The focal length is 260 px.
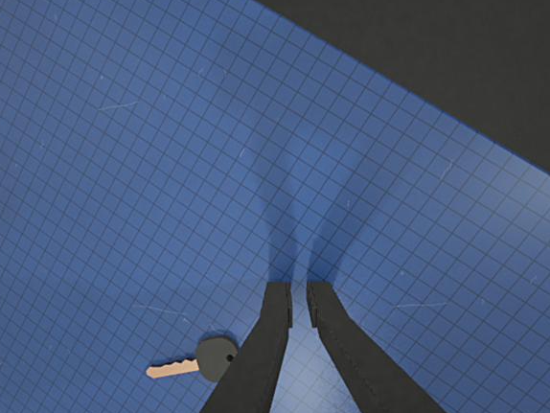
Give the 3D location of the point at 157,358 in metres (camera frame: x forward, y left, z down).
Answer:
(0.140, 0.063, 0.082)

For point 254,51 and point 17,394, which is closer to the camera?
point 254,51

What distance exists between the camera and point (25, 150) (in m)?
0.140

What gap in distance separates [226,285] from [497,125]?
822 mm

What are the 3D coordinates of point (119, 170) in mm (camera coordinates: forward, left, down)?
(133, 81, -19)

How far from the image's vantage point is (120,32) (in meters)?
0.126

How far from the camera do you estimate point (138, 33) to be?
0.125 meters

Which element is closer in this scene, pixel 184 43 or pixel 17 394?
pixel 184 43

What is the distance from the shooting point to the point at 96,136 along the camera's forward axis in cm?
13.3

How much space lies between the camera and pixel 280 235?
4.87 inches

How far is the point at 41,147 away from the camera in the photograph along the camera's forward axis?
138 millimetres

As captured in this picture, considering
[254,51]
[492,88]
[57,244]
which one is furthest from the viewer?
[492,88]

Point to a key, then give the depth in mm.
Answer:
(204,360), 132 mm

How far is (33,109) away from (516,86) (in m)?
0.919

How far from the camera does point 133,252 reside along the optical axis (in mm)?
136

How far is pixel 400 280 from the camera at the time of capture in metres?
0.118

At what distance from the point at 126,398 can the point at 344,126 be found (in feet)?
0.608

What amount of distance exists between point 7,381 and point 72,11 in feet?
0.702
